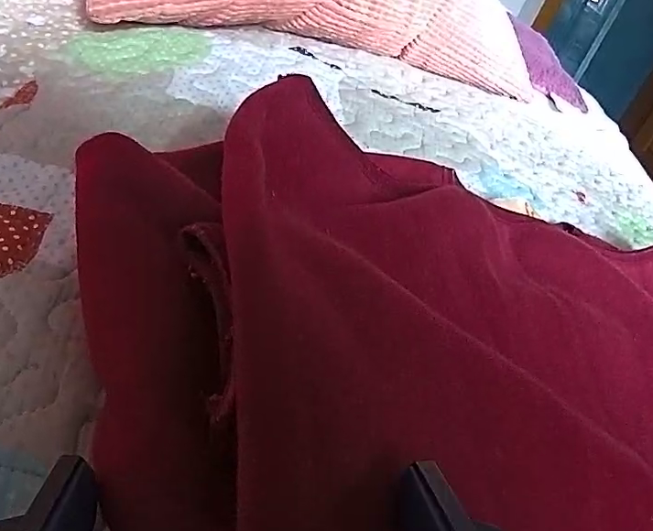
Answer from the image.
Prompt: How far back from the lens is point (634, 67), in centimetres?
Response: 276.9 centimetres

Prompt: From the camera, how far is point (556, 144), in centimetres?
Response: 50.8 centimetres

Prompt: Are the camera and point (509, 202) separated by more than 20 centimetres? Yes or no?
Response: yes

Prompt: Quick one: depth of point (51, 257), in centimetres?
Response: 17.7 centimetres

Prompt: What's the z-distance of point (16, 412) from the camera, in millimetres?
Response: 131 millimetres

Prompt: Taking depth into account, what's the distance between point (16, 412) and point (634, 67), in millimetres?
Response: 3452 millimetres

